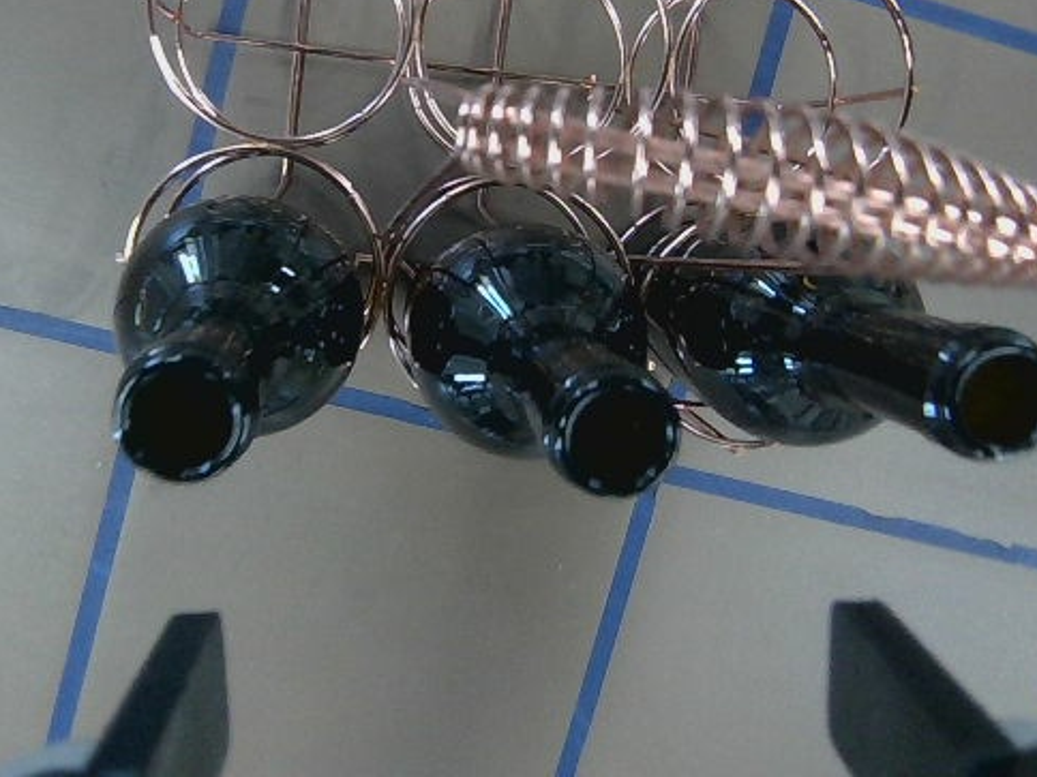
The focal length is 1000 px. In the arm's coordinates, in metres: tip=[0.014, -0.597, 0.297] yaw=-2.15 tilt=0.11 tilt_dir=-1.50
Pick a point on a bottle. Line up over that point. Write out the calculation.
Bottle: pixel (234, 371)
Going straight down, the gripper lands at: (446, 438)
Offset right in the picture: about -0.050 m
Offset up in the picture: about 0.036 m
Picture right, in the arm's axes = (cos(yaw), sin(yaw)) = (cos(-2.15), sin(-2.15)) = (-0.547, -0.837)
Picture up, in the arm's axes = (-sin(yaw), cos(yaw)) = (0.837, -0.547)
Move = offset right * picture right + offset up * picture up = -0.050 * (-0.547, -0.837) + 0.036 * (0.837, -0.547) = (0.057, 0.022) m
New position = tip + move = (0.014, -0.597) + (0.057, 0.022) = (0.071, -0.575) m
Distance to move = sqrt(0.057^2 + 0.022^2) = 0.061 m
Lined up before moving (within 0.02 m)? 0.061 >= 0.02, so no
